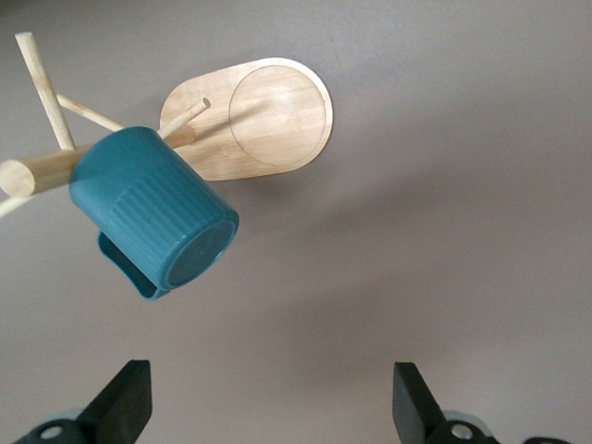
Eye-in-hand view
Q1. How far away from the viewer does pixel 436,100 sit?
A: 20.6 cm
B: 47.1 cm
C: 31.2 cm
D: 71.1 cm
A1. B

Q2. Camera-wise, pixel 77,2 or the cup located at 159,216, which is closer?
A: pixel 77,2
B: the cup located at 159,216
A2. B

Q3. Are the camera and the rack located at 266,116 separated by more than 70 cm?
A: Yes
B: No
A3. B

Q4. Please report the distance between the lens and pixel 166,247.
A: 9.9 cm
B: 16.2 cm
C: 44.1 cm
D: 26.8 cm
A4. D

Q5. For this image, determine the depth of pixel 308,9.
A: 45.8 cm
B: 67.7 cm
C: 100.1 cm
A5. A

